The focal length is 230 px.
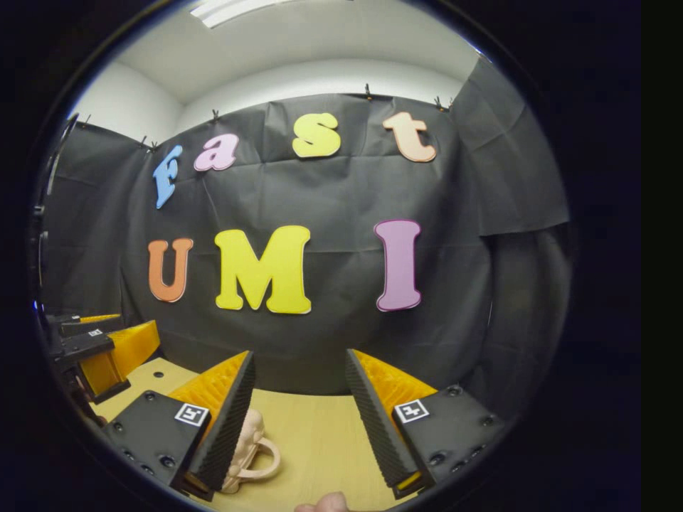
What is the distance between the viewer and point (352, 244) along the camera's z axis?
0.776m

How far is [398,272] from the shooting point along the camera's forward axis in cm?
75.3

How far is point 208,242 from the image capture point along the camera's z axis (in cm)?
83.5

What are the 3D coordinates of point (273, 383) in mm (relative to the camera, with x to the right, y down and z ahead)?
(-241, 557, 748)

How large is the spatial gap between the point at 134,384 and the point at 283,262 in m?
0.850

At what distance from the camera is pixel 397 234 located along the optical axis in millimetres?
766

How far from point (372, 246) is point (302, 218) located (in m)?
0.261

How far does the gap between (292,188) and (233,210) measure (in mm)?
247

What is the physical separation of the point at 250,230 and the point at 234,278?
0.686ft

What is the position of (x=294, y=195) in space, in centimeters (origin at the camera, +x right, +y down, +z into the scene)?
(-16.1, -25.2, 80.6)

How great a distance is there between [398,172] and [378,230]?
0.885 ft

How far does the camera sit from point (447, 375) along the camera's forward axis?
2.396 ft

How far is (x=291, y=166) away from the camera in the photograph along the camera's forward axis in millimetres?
826

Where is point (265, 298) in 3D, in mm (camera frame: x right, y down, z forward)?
(-262, 166, 775)

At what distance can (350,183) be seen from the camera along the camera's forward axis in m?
0.807

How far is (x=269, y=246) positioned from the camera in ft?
2.581

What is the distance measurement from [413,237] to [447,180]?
0.309m

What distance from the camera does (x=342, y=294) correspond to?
0.758m
